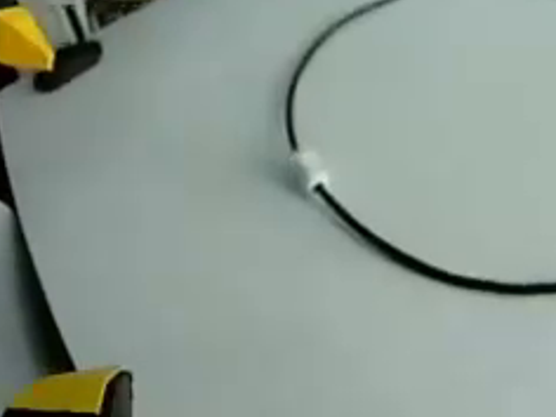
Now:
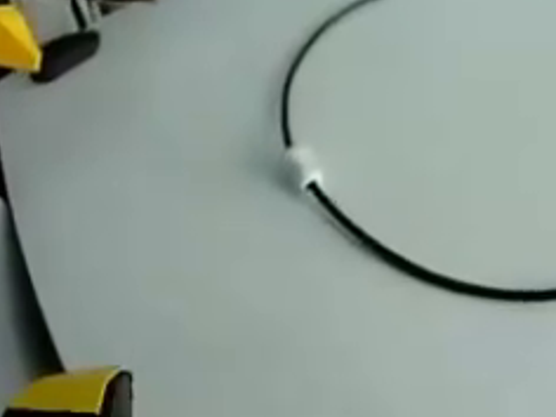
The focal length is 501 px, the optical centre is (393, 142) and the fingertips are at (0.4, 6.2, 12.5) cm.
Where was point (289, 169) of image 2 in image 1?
[296, 172]
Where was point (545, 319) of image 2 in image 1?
[545, 313]
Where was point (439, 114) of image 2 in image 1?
[440, 117]
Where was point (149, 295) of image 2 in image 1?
[157, 294]
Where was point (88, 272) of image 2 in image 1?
[96, 272]
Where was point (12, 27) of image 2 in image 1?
[23, 28]
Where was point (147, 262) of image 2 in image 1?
[154, 262]
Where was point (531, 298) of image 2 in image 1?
[531, 292]
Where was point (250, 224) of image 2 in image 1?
[255, 226]
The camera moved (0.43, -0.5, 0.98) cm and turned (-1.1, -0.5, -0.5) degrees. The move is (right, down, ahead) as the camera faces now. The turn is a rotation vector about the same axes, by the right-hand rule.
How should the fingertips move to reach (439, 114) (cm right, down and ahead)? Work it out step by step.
Same point in image 1: (440, 117)
Lens distortion: small
Without the rotation = (440, 117) rotated by (1.1, 0.5, 0.5) degrees = (445, 108)
Disparity in x = 445 - 439 = 6 px, too small to triangulate
Estimated depth ≈ 37.4 cm
Right of the camera = (x - centre x) * depth / focal length = (439 - 393) * 37.4 / 501 = 3.4 cm
Down from the camera = (y - centre y) * depth / focal length = (114 - 142) * 37.4 / 501 = -2.1 cm
From the fingertips = (right, down, depth) - fingertips = (3.4, -2.1, 37.4) - (0.4, 6.2, 12.5) = (3.0, -8.3, 24.9) cm
Between the fingers? no
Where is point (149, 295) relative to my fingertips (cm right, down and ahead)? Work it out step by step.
Same point in image 1: (157, 294)
Lens distortion: too large to triangulate
Estimated depth ≈ 26.8 cm
Right of the camera ≈ -14.8 cm
Down from the camera ≈ 9.3 cm
From the fingertips = (right, down, depth) - fingertips = (-14.8, 9.3, 26.8) - (0.4, 6.2, 12.5) = (-15.2, 3.1, 14.3) cm
Between the fingers? no
